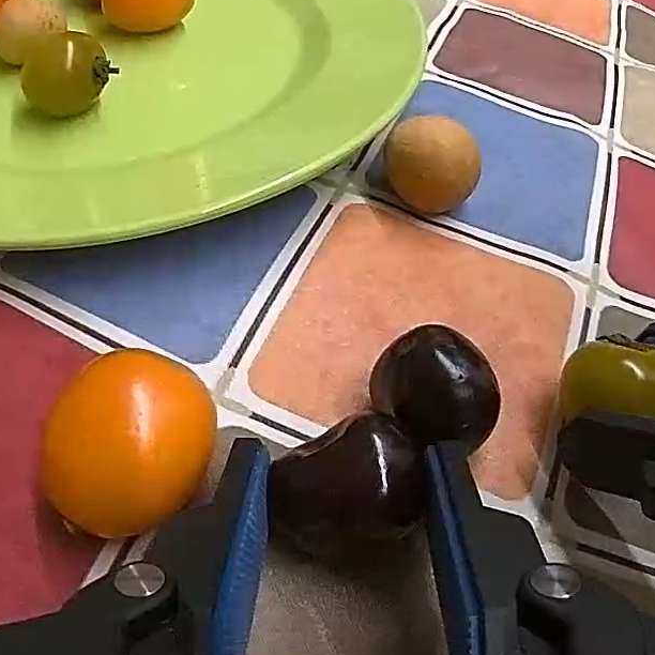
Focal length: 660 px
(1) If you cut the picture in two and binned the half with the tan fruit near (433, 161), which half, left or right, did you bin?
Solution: Right.
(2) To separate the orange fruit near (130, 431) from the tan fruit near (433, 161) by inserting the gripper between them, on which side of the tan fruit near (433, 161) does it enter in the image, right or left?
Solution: Left.
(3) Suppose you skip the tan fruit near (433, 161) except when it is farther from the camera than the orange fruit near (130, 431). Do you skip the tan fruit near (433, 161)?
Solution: No.
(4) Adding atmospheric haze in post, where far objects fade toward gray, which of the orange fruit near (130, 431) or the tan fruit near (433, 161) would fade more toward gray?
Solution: The tan fruit.
